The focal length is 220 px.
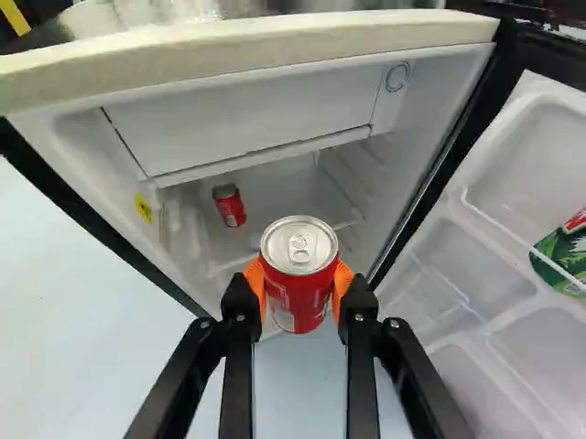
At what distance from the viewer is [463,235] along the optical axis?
28.4cm

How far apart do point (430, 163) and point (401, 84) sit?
124 mm

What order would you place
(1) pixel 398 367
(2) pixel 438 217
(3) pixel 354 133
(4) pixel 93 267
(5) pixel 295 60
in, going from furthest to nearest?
1. (4) pixel 93 267
2. (3) pixel 354 133
3. (2) pixel 438 217
4. (5) pixel 295 60
5. (1) pixel 398 367

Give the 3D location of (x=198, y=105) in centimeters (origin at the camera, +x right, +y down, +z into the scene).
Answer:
(-9.2, -11.0, 19.6)

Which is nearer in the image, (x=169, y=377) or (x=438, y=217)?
(x=169, y=377)

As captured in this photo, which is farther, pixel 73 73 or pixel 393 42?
pixel 393 42

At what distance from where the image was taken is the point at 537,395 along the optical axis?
28.4 cm

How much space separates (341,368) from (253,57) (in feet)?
2.641

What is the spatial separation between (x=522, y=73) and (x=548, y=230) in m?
0.170

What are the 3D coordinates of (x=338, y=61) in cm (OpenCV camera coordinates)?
(3.0, -13.6, 17.8)

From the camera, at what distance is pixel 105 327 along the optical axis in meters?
0.754

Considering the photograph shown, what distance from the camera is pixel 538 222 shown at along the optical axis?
24.6cm

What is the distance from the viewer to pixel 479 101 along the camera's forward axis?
0.255 meters

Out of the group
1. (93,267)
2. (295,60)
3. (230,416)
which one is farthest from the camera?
(93,267)

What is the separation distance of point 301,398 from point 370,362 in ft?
2.290

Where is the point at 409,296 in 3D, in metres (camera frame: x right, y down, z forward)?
(0.214, 0.135, 0.431)

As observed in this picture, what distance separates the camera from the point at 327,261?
153 mm

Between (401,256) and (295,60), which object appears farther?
(401,256)

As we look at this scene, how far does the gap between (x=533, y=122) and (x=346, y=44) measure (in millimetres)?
202

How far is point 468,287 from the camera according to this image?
0.313m

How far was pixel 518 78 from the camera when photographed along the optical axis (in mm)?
216

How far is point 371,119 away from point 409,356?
1.103ft

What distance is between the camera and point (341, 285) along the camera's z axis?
159 mm
